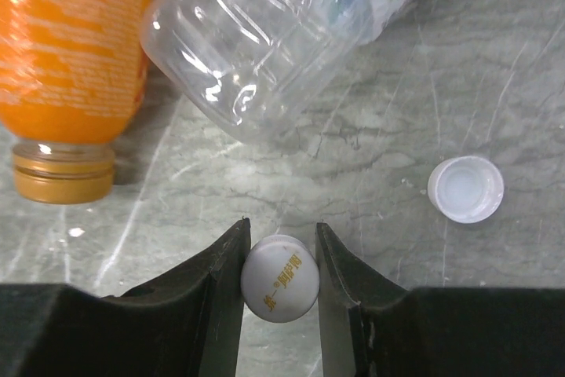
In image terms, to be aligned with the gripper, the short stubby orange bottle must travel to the right.
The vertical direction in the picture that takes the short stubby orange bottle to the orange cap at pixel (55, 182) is down.
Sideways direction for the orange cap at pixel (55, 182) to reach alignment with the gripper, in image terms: right.
